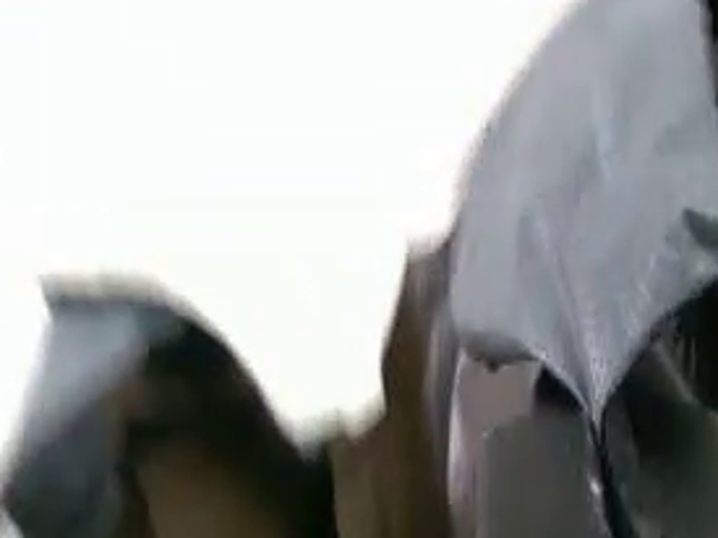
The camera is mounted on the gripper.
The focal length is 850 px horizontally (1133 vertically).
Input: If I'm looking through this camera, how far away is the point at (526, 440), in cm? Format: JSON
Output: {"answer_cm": 11.4}
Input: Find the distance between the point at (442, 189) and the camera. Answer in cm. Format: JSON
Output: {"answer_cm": 54.1}
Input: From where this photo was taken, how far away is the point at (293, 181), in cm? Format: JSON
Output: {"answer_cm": 58.8}
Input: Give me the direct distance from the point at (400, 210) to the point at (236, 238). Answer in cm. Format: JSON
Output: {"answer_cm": 12.9}
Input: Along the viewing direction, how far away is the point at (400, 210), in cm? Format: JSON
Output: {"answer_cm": 55.5}
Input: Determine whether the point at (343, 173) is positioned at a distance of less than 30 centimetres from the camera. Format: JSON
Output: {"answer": false}
